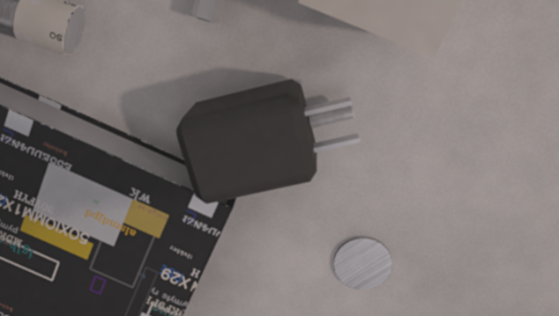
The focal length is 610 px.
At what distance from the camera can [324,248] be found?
240 millimetres

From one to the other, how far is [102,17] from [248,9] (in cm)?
5.3

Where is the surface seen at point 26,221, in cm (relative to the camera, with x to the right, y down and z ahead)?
(-9.1, 2.3, 21.6)

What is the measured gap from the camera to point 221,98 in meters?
0.21

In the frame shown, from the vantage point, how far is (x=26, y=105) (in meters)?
0.22

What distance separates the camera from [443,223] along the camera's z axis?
0.768ft

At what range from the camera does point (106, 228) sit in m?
0.21

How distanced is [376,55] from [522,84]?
5.1 cm

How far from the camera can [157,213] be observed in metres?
0.21

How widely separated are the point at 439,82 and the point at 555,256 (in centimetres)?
8.2

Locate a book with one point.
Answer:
[27,224]

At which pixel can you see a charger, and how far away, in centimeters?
(257, 140), 19.2 centimeters

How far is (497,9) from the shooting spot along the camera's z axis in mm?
210

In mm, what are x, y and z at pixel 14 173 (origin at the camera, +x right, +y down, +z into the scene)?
(-93, 6, 211)

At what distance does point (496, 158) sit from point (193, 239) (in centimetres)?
11.3

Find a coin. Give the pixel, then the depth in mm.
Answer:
(362, 263), 239 mm

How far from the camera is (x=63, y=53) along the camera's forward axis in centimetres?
20.8
